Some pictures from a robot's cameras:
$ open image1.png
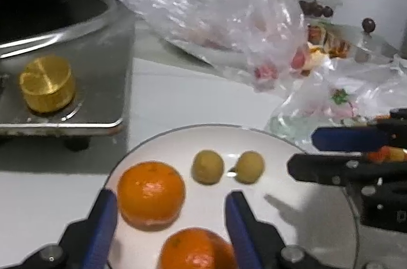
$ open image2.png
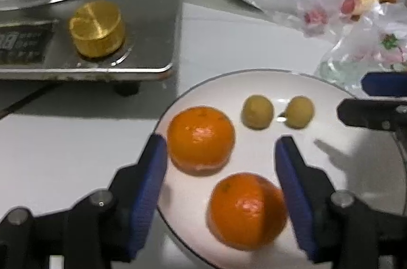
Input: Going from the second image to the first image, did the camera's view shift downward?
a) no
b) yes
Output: a
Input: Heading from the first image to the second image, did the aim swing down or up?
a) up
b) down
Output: b
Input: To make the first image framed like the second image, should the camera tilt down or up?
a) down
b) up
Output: a
